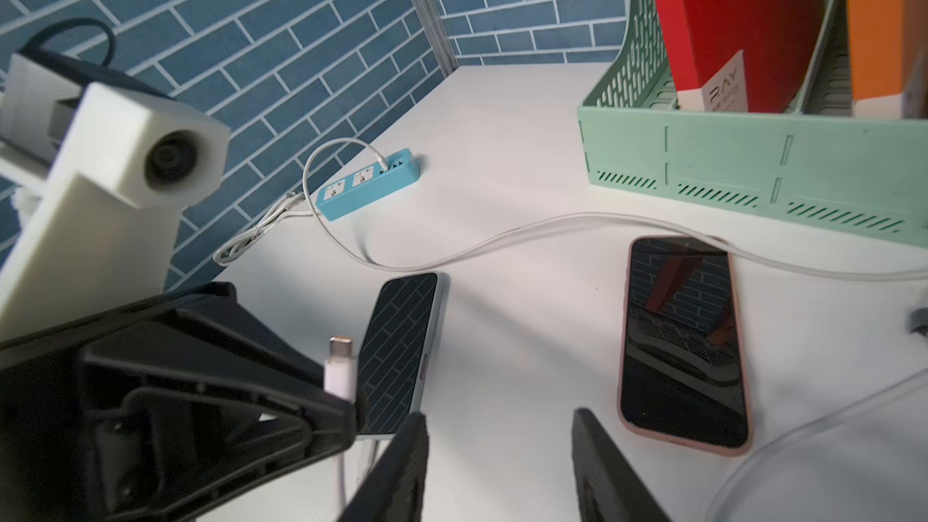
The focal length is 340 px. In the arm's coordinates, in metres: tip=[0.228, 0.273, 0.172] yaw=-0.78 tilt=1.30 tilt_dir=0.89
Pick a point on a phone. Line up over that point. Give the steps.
Phone: pixel (684, 400)
Going straight down, the gripper lands: below the picture
Gap right in the picture: about 0.075 m
Gap up in the picture: about 0.058 m
Picture right, in the arm's axes = (cos(yaw), sin(yaw)) = (cos(-0.78), sin(-0.78)) = (0.711, -0.703)
Picture up, in the arm's axes = (-sin(yaw), cos(yaw)) = (0.703, 0.711)
Move = gap right * picture right + gap up * picture up = 0.075 * (0.711, -0.703) + 0.058 * (0.703, 0.711) = (0.094, -0.011) m
Target = tip + move = (0.228, 0.273) + (0.094, -0.011) = (0.322, 0.262) m
Length of the move = sqrt(0.094^2 + (-0.011)^2) = 0.095 m
Lined up already (within 0.02 m)? 0.095 >= 0.02, so no
